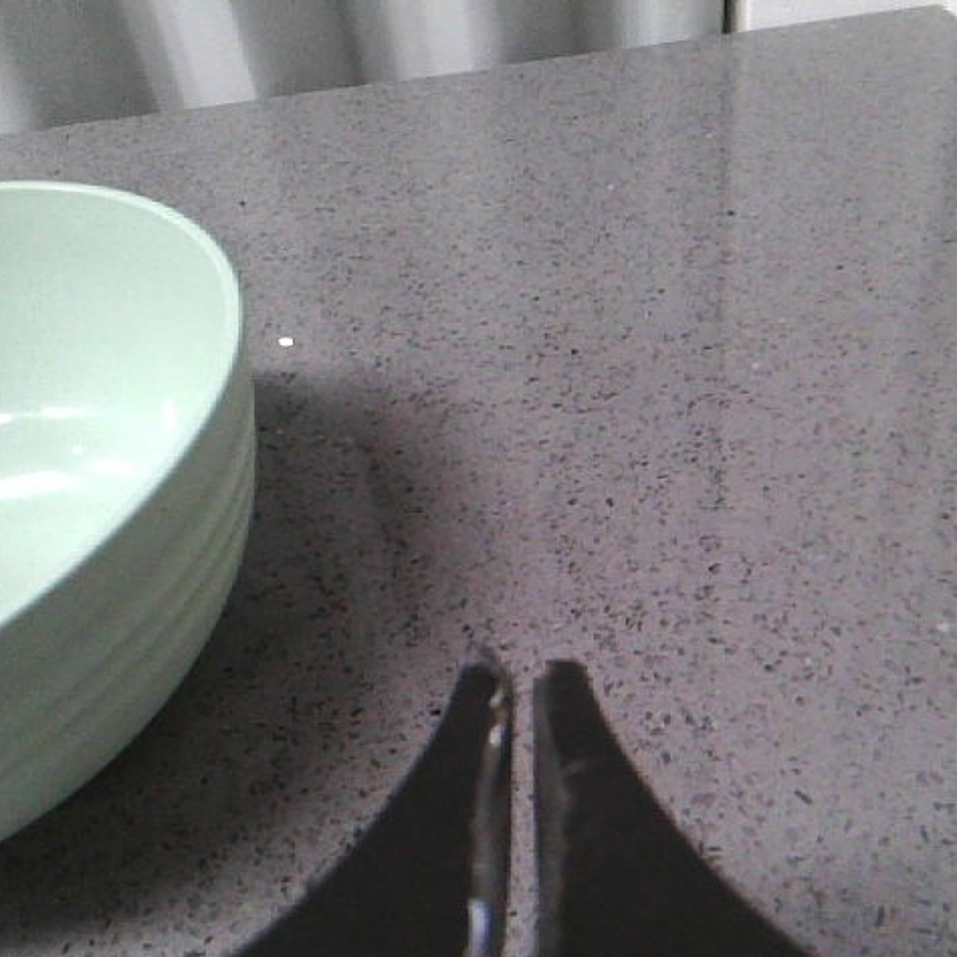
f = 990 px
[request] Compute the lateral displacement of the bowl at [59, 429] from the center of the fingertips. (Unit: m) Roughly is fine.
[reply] Probably 0.14 meters left.
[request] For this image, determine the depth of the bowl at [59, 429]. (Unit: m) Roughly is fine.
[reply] 0.30 meters from the camera.
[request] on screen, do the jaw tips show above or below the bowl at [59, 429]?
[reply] The jaw tips appear below the bowl at [59, 429] in the image.
